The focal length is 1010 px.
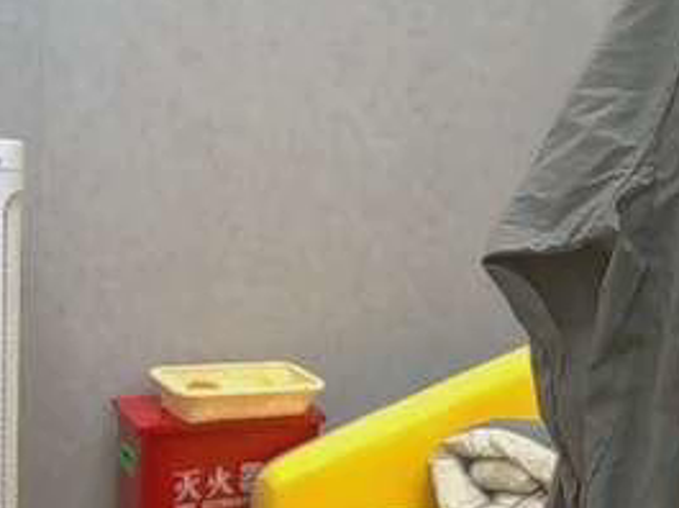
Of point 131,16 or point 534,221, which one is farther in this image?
point 131,16

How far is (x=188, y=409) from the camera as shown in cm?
169.0

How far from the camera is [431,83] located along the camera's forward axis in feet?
6.429

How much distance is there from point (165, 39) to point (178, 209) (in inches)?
10.94

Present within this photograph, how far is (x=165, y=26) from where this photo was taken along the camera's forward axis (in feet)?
5.791

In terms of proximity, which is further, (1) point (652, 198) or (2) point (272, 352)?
(2) point (272, 352)

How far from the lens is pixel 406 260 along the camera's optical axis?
199.6cm

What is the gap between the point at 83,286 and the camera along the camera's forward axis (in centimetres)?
175.6

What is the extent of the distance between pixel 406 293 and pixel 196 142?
0.497m

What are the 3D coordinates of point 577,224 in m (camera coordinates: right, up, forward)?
(0.129, 0.016, 0.538)

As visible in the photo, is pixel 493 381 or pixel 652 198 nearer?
pixel 652 198

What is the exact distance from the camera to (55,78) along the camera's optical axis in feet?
5.584

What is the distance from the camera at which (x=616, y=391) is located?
539 mm

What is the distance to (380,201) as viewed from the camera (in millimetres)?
1957

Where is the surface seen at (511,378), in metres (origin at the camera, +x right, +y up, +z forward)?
(0.310, -0.225, 1.799)

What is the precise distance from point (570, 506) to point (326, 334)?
136.3 cm

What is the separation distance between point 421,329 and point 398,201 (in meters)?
0.262

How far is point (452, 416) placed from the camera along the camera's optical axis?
1769 millimetres

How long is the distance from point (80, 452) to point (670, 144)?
1440 millimetres

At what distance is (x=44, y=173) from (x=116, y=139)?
4.89 inches

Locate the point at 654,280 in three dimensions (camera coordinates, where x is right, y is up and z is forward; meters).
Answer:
(0.167, -0.014, 0.520)
